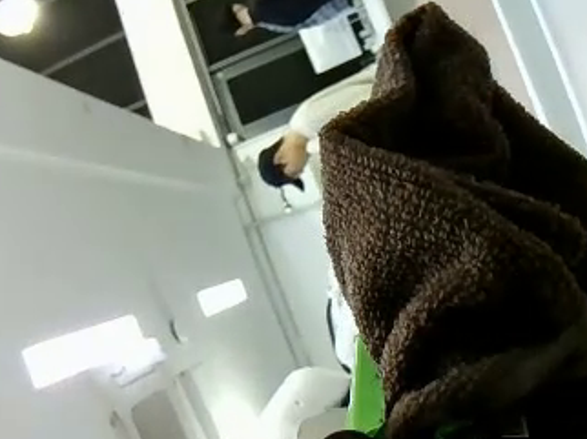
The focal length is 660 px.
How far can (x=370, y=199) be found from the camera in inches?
4.78

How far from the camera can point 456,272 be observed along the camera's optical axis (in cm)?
11.2

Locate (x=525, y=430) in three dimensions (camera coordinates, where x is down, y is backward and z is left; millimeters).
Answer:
(36, -102, -37)

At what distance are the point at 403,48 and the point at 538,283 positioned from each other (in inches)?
2.10

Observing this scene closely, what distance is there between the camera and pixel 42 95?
3.578 m

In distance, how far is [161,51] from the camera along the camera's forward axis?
621.0 cm

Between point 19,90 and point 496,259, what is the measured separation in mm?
3651

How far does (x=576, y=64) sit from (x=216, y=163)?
568.7 centimetres

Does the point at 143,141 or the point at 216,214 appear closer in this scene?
the point at 143,141

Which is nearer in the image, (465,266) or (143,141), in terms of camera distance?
(465,266)

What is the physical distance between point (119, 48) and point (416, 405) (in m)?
6.604

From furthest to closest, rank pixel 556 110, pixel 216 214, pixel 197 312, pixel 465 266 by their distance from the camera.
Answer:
pixel 216 214
pixel 197 312
pixel 556 110
pixel 465 266

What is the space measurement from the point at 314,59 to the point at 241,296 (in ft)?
6.912

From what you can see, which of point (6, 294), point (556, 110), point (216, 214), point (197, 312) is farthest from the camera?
point (216, 214)

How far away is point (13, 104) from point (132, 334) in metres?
1.371

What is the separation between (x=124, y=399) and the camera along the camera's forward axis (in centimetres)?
319.9

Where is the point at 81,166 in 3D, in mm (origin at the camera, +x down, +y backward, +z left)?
(-290, -3740, 1242)

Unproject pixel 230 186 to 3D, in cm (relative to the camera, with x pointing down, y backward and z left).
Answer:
(-29.3, -603.8, 57.6)

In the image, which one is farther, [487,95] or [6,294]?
[6,294]

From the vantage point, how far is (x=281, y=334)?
5.862 m

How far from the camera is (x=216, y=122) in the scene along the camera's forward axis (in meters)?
6.123

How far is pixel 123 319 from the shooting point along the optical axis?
351.7 centimetres

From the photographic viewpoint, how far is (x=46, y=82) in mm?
3683
